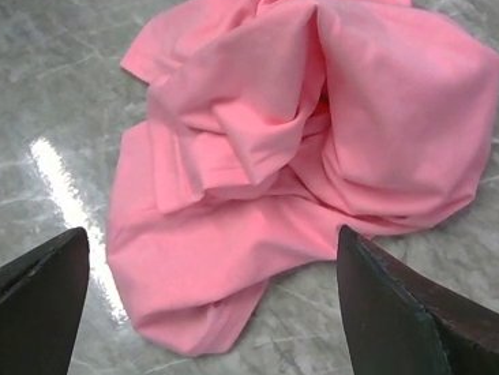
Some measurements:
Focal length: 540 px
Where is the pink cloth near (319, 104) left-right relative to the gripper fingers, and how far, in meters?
right: 0.057 m
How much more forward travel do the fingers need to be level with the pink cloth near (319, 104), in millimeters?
around 152 mm
